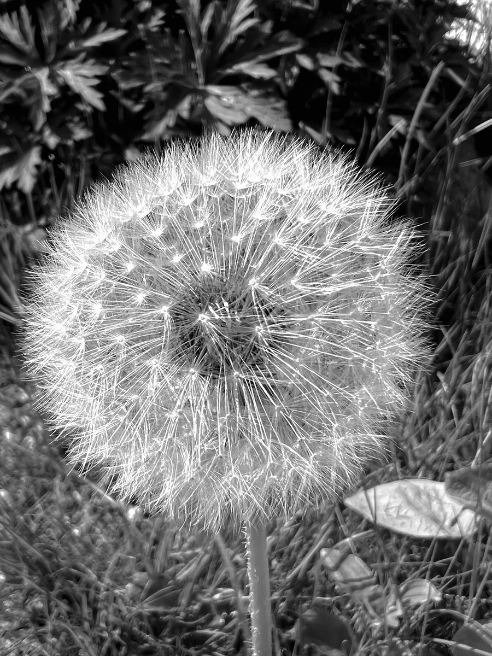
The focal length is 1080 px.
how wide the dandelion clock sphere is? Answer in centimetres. 5.3
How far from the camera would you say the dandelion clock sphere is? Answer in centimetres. 13.6
